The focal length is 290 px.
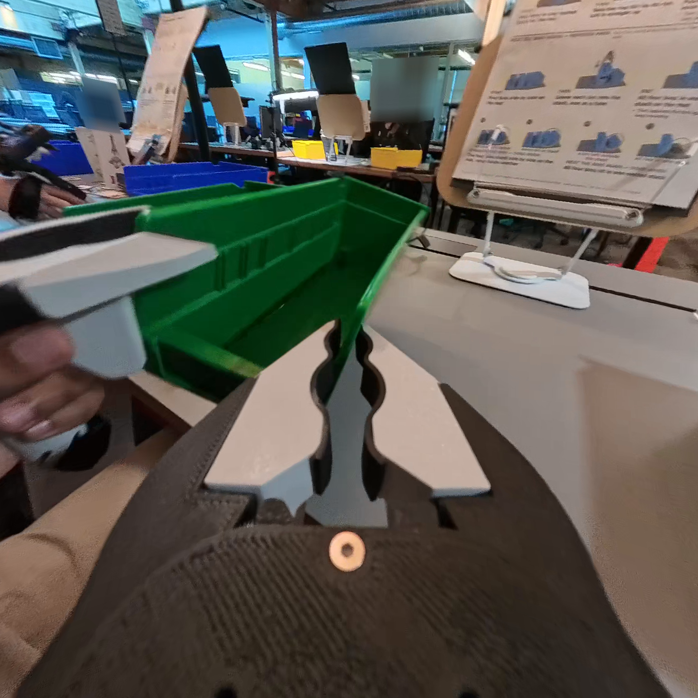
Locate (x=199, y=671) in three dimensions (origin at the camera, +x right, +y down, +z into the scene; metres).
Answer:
(-0.020, 0.042, 0.038)

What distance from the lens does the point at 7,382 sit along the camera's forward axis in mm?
120

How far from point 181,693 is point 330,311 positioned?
25.4cm

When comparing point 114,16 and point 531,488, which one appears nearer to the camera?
point 531,488

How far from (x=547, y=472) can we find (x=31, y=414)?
33.0 centimetres

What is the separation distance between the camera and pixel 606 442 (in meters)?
0.258

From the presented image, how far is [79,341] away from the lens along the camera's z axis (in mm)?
122

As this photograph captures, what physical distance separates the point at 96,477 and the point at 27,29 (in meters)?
7.618

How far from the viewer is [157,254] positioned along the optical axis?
119 millimetres

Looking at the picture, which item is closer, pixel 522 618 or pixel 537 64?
pixel 522 618

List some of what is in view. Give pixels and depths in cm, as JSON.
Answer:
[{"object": "bench", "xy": [529, 377], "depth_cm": 32.4}, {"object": "stand", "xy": [521, 275], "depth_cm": 53.0}]

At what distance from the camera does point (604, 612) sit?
0.046m

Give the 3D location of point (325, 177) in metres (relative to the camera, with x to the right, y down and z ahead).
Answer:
(-0.178, -1.319, 2.254)

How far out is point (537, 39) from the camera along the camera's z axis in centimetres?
40.1

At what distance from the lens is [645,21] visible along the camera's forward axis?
0.351m

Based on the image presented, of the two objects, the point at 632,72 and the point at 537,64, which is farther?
the point at 537,64

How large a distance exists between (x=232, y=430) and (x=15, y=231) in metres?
0.149

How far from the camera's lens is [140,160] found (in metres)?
0.928
